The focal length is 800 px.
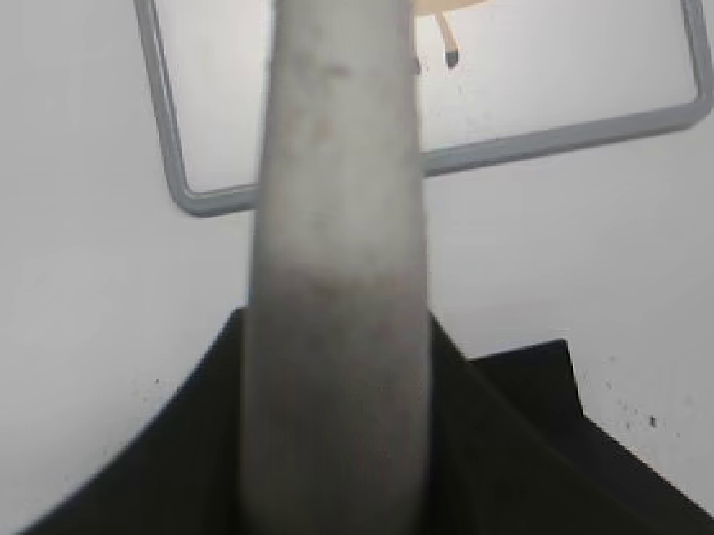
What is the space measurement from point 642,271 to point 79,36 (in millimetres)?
249

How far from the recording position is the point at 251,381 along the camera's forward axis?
0.268 feet

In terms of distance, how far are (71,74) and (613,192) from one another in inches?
8.91

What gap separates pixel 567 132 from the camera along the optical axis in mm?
323

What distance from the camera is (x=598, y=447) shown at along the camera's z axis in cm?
29.6

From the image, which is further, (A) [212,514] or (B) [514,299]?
(B) [514,299]

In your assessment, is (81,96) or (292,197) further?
(81,96)

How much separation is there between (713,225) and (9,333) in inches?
11.42

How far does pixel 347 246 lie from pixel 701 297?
29.7 centimetres

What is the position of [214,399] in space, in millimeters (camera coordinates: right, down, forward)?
(-16, 15, 92)

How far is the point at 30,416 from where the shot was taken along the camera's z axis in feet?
1.086

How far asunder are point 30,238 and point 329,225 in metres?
0.281

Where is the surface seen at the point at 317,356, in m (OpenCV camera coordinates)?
(-0.004, 0.008, 0.077)

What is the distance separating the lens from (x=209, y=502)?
7.4cm

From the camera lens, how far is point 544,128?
0.323m

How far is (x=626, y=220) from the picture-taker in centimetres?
33.4

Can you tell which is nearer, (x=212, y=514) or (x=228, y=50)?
(x=212, y=514)

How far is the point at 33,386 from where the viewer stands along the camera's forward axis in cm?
33.0

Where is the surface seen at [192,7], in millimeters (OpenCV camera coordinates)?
(-66, -104, 315)

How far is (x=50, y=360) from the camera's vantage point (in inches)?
12.98

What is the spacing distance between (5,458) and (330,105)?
0.305 meters
